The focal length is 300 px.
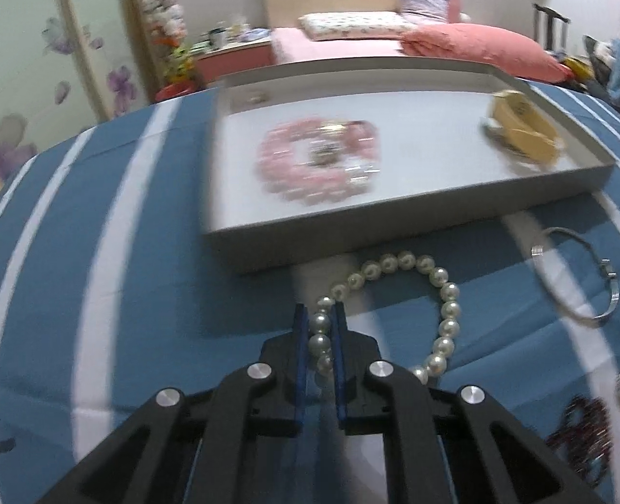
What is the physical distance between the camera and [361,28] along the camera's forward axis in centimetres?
132.0

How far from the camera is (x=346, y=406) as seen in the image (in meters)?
0.070

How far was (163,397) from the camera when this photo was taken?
65 mm

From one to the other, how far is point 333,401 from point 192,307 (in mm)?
80

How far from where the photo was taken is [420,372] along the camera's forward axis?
108mm

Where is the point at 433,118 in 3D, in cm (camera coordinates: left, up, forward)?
(-11.0, 11.8, 22.9)

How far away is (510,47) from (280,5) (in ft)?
4.701

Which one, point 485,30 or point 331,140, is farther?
point 485,30

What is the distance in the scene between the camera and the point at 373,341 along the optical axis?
0.095m

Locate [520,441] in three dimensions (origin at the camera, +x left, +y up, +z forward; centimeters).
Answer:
(-4.9, -4.6, 4.6)

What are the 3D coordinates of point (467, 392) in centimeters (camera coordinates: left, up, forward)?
(-4.2, -3.8, 6.6)

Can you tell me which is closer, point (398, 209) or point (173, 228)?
point (398, 209)

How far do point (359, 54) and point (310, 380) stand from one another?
147.2cm

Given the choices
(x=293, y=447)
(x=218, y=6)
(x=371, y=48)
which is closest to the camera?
(x=293, y=447)

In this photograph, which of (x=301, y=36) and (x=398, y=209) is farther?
(x=301, y=36)

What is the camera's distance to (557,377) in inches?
3.82

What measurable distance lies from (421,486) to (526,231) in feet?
0.555

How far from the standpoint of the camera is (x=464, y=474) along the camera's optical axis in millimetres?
49

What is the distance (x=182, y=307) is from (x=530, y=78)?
58.75 inches

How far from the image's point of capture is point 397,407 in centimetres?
6.3

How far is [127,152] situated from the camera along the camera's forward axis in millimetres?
236

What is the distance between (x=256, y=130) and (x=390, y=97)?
136 mm

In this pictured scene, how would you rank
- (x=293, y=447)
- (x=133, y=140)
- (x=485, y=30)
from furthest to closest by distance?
(x=485, y=30) → (x=133, y=140) → (x=293, y=447)
